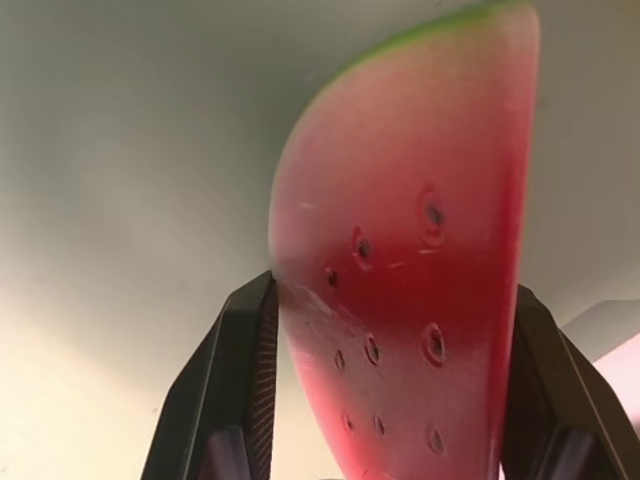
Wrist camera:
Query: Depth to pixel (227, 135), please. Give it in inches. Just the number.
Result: 4.7
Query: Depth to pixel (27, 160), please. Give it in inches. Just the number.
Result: 4.5
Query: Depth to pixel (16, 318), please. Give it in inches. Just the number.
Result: 5.1
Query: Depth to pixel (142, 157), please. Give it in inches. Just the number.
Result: 4.7
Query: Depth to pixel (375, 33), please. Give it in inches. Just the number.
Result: 4.5
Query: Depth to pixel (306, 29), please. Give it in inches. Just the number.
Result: 4.4
